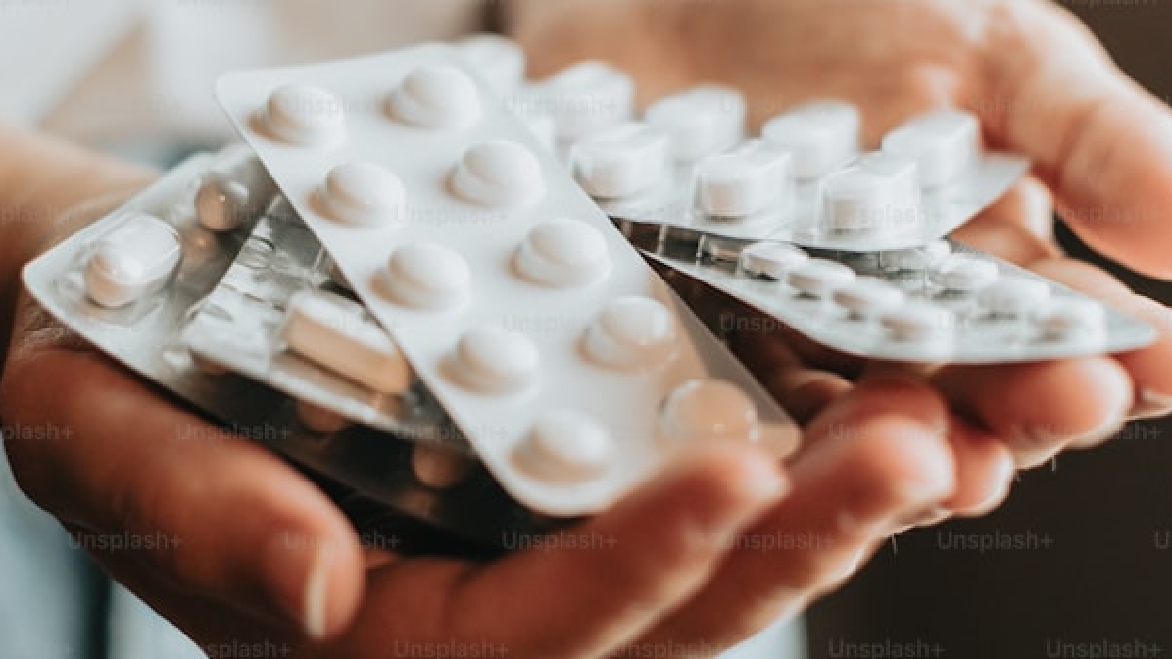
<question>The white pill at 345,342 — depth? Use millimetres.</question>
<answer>292</answer>
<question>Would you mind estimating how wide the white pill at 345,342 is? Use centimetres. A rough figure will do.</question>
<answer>1</answer>
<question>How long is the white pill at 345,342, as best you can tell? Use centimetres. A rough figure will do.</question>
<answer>2</answer>
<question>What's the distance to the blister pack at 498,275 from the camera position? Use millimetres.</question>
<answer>316</answer>
